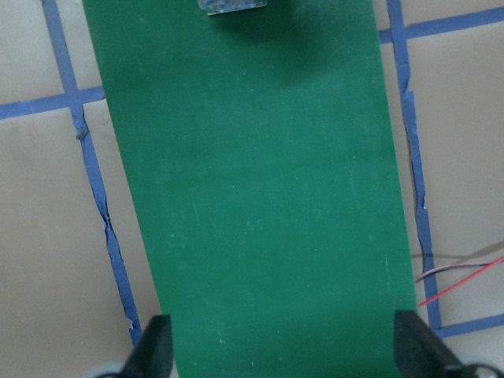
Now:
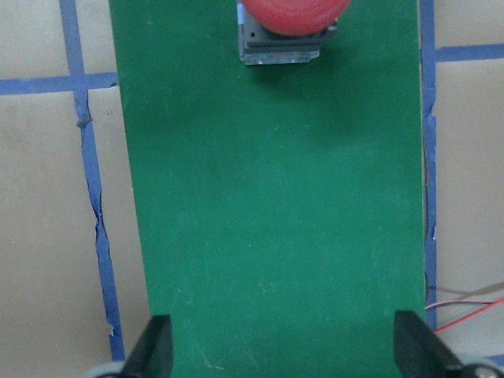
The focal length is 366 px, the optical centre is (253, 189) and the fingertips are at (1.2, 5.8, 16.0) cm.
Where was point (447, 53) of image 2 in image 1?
[416, 29]
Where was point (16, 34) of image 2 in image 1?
[11, 61]
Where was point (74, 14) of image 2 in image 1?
[62, 36]
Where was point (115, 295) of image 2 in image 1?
[130, 292]
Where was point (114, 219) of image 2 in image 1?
[121, 220]
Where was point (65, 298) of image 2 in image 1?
[85, 298]
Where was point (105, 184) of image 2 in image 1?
[109, 189]
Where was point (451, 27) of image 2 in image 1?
[418, 4]
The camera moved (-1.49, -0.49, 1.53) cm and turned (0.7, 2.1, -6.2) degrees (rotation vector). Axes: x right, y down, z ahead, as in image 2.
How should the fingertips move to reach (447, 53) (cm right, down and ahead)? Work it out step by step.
In image 1: (416, 29)
Lens distortion: small
Without the rotation = (416, 29) rotated by (-0.7, -2.1, 6.2) degrees = (415, 54)
Disparity in x = 415 - 447 = -32 px
Pixels from centre = 415 - 253 = 162 px
Depth = (focal length · move right - pixels from centre · move ahead) / disparity = (366 · (-1.49) - 162 · 1.53) / (-32) = (-545.34 - 247.86) / (-32) = -793.2 / (-32) = 24.8 cm
Right of the camera = (x - centre x) · depth / focal length = (447 - 253) · 24.8 / 366 = 13.1 cm
Down from the camera = (y - centre y) · depth / focal length = (53 - 189) · 24.8 / 366 = -9.2 cm
From the fingertips = (right, down, depth) - fingertips = (13.1, -9.2, 24.8) - (1.2, 5.8, 16.0) = (11.9, -15.0, 8.8) cm
Between the fingers? no
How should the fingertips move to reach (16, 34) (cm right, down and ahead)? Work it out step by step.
In image 1: (11, 61)
Lens distortion: small
Without the rotation = (11, 61) rotated by (-0.7, -2.1, 6.2) degrees = (8, 36)
Disparity in x = 8 - 16 = -8 px, too small to triangulate
Estimated depth ≈ 24.0 cm
Right of the camera ≈ -15.7 cm
Down from the camera ≈ -10.2 cm
From the fingertips = (right, down, depth) - fingertips = (-15.7, -10.2, 24.0) - (1.2, 5.8, 16.0) = (-16.9, -16.0, 8.0) cm
Between the fingers? no
